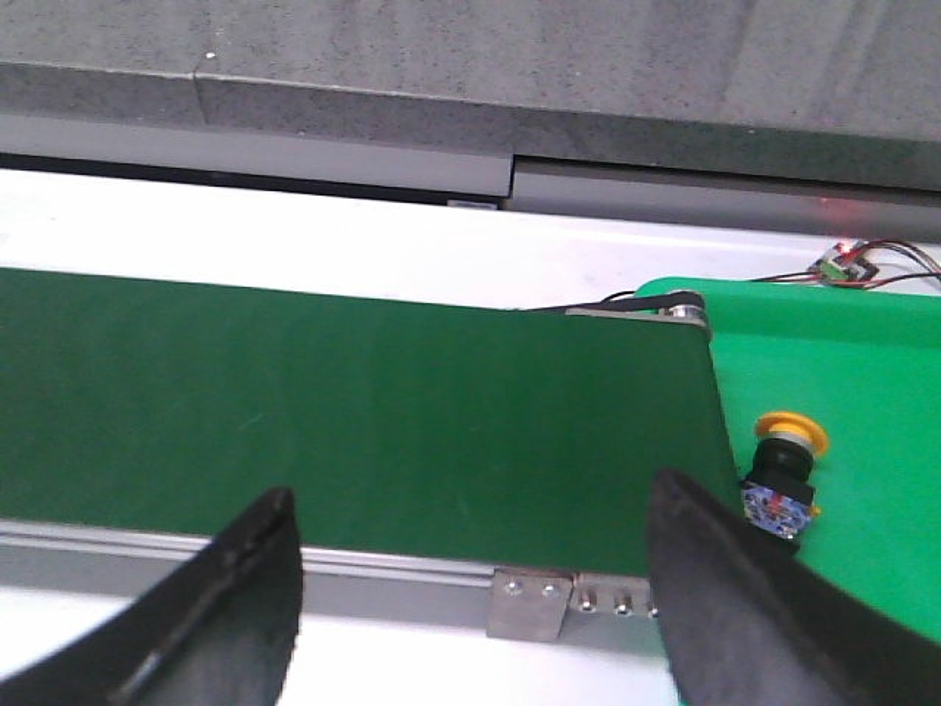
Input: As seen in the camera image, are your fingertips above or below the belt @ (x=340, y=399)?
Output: below
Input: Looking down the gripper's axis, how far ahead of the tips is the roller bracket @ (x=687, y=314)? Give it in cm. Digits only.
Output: 28.2
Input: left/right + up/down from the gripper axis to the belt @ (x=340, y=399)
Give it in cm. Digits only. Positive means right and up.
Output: -6.5, -8.0
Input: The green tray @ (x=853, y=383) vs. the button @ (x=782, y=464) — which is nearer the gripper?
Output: button
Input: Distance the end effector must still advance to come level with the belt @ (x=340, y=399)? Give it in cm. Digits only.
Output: 21.8
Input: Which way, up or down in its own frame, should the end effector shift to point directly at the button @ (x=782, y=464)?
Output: down
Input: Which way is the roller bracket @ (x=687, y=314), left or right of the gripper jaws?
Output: right
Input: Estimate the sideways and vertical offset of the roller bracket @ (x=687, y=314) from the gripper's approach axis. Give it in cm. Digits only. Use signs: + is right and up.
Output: 11.7, -5.8
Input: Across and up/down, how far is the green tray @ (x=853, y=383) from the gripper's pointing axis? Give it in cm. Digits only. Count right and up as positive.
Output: 23.9, -11.8
